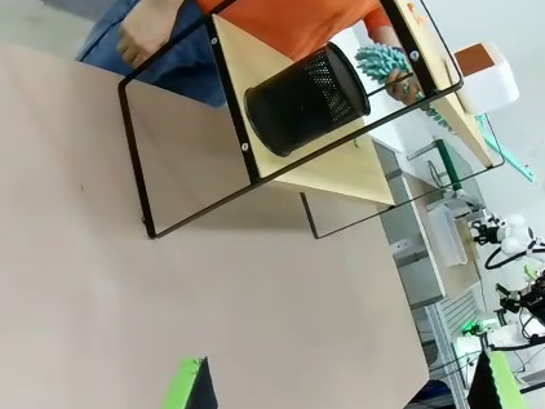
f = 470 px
Give the depth of the black cylinder at 317,94 relative to the camera. Answer in cm. Answer in JSON. -> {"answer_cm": 40.3}
What's your best estimate of how long the black cylinder at 317,94 is, in cm? Answer in JSON. -> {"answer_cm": 11.0}
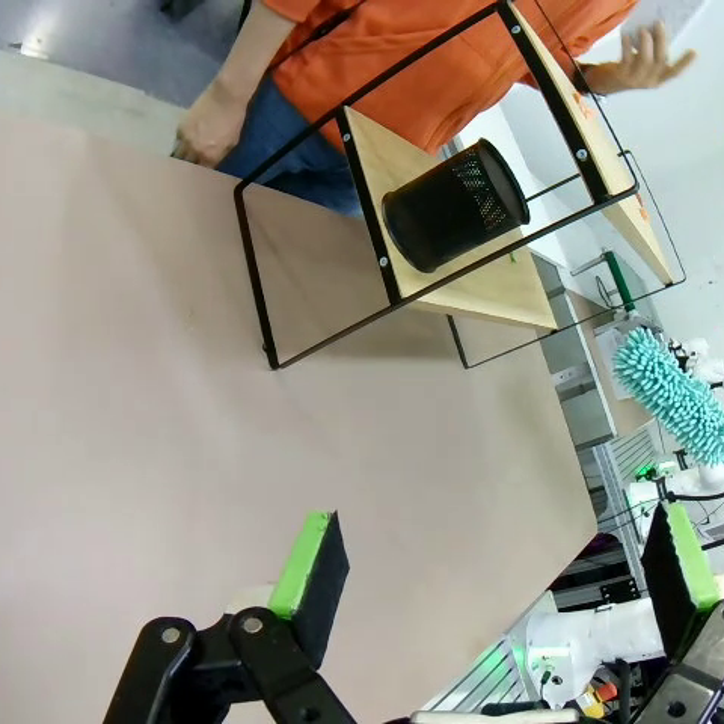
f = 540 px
Give the depth of the black cylinder at 465,202 relative to the camera. Answer in cm. Answer in JSON. -> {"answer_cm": 40.0}
